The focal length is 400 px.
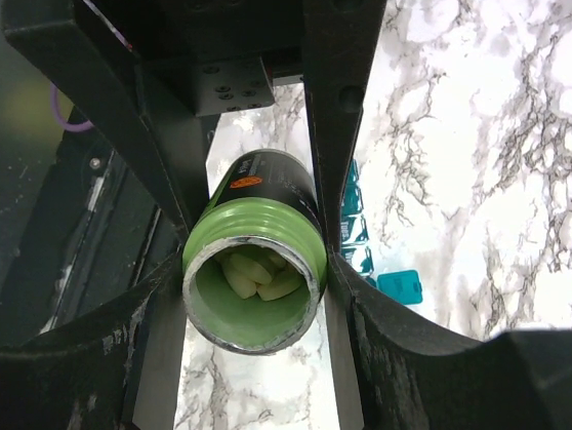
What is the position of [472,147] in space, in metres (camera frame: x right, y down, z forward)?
(0.189, -0.069, 0.411)

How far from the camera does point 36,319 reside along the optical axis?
0.38 m

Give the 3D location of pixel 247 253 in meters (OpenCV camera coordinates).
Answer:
(-0.014, 0.014, 0.141)

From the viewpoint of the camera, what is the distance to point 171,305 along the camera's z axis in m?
0.12

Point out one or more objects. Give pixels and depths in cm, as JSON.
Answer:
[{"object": "teal containers", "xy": [356, 219], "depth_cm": 37.7}]

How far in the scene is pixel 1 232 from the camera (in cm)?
40.2

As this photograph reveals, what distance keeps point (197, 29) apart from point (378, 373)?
0.11m

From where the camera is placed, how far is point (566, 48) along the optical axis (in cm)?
43.2

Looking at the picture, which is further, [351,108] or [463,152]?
[463,152]

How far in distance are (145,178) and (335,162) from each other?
2.66 inches

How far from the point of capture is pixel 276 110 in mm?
426

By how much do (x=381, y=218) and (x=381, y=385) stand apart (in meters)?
0.33

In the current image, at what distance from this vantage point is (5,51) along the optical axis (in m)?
0.45

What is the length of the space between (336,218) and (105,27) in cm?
9.8

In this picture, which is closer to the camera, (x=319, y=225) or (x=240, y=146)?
(x=319, y=225)

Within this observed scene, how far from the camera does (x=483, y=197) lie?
15.73 inches

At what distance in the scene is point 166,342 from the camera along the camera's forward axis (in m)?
0.11
